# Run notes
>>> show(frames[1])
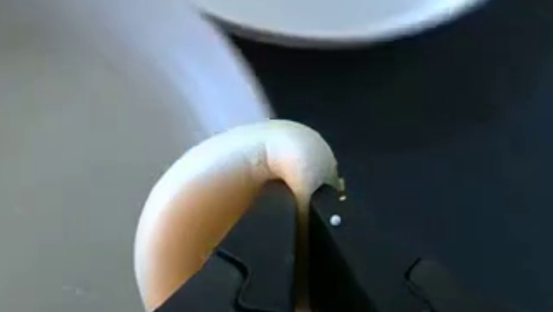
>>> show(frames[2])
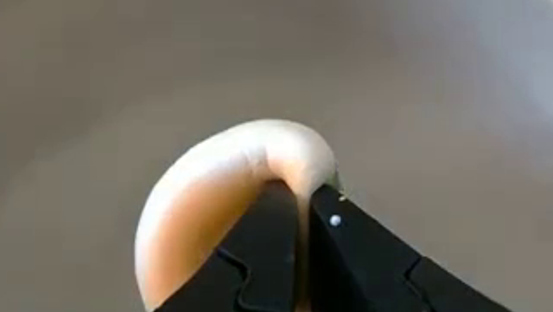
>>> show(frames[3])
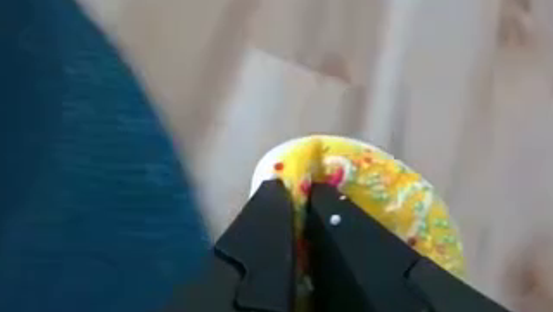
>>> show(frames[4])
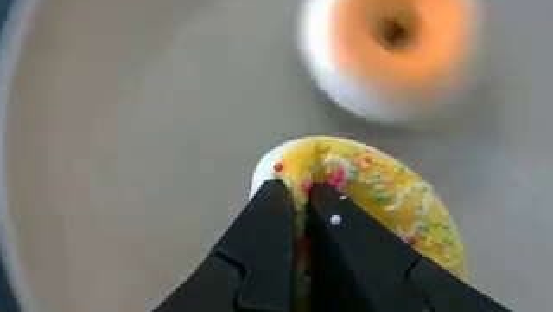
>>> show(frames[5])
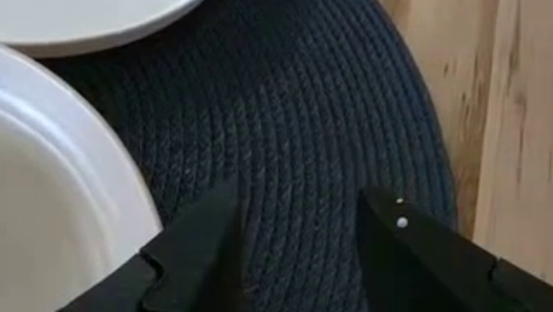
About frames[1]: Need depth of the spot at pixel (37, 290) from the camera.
6.5 inches
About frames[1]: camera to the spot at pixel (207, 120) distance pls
7.2 inches
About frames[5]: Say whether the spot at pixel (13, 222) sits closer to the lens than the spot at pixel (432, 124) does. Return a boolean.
True
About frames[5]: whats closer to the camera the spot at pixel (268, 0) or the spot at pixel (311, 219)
The spot at pixel (311, 219)
